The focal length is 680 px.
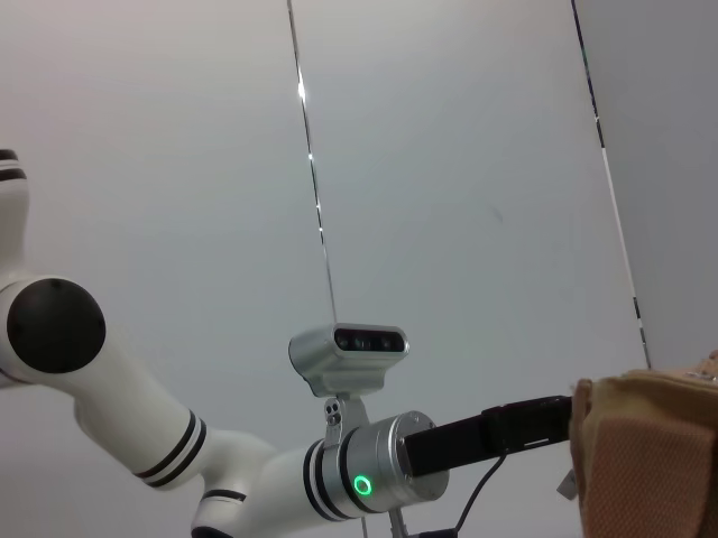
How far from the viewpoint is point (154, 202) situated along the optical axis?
825mm

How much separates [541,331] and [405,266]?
0.650 ft

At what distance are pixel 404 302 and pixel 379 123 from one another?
241 millimetres

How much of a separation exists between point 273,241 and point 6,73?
37.2 centimetres

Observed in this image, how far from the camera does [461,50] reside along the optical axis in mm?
942

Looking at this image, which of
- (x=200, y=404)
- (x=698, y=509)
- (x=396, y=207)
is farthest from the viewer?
(x=396, y=207)

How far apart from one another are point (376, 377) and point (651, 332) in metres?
0.51

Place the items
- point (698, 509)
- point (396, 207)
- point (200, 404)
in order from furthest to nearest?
point (396, 207) → point (200, 404) → point (698, 509)

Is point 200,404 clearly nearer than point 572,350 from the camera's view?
Yes

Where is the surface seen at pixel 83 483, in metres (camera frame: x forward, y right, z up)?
(0.738, -0.304, -0.230)

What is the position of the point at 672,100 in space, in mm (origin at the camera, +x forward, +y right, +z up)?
(805, 359, 200)

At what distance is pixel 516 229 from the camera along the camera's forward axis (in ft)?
2.98

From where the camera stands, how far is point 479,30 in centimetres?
95.2

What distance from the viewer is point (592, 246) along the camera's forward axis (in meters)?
0.92

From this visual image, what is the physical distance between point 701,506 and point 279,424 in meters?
0.62

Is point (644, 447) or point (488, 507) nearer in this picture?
point (644, 447)

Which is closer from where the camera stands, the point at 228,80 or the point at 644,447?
the point at 644,447

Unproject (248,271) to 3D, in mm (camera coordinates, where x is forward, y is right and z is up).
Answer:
(833, -145, -2)

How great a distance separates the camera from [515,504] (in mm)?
844

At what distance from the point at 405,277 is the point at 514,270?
148 mm

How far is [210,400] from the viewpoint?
0.79 meters

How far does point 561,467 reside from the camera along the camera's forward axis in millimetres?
862

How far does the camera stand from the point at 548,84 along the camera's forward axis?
954 mm
